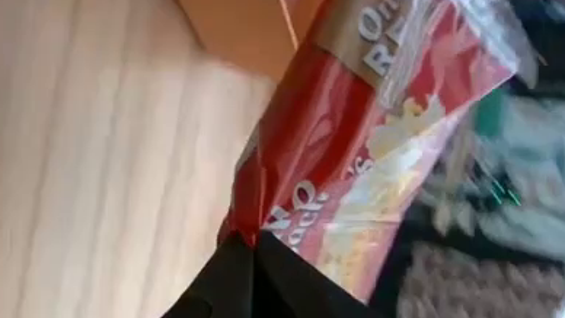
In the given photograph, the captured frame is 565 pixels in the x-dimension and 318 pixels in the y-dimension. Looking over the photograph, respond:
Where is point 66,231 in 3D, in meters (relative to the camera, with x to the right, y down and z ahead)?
(-0.106, 0.036, 0.217)

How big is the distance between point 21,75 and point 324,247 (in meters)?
0.138

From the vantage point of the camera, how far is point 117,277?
0.261 metres

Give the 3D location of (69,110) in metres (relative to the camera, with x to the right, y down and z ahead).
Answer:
(-0.097, -0.022, 0.202)

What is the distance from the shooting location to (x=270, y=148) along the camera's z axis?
109 mm

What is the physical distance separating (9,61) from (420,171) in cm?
15.4

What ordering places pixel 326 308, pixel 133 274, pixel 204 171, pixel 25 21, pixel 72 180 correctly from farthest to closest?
pixel 204 171
pixel 133 274
pixel 72 180
pixel 25 21
pixel 326 308

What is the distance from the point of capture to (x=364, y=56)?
0.120 meters

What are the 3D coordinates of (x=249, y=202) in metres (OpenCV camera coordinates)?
(-0.008, 0.010, 0.104)

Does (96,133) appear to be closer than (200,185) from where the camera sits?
Yes

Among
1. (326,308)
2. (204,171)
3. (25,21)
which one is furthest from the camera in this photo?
(204,171)

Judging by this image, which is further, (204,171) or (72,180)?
(204,171)

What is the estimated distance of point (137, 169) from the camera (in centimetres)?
25.8

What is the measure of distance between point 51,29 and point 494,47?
0.538ft

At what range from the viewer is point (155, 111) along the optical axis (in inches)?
10.23

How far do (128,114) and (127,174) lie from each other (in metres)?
0.034

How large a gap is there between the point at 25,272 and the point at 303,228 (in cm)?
15.0

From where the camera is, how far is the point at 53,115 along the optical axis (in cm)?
19.5

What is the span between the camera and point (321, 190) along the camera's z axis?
0.119 meters

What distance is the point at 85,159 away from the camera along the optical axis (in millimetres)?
218

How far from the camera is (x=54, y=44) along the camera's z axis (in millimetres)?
188

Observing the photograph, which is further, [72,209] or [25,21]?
[72,209]
